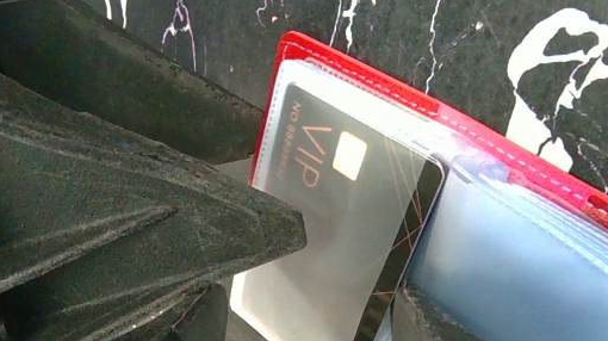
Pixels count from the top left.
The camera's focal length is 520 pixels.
L/R of the grey credit card seen at (x=361, y=185) w.r.t. gripper: Right
fingers to the grey credit card seen at (x=361, y=185) forward along the approach axis: 0.017 m
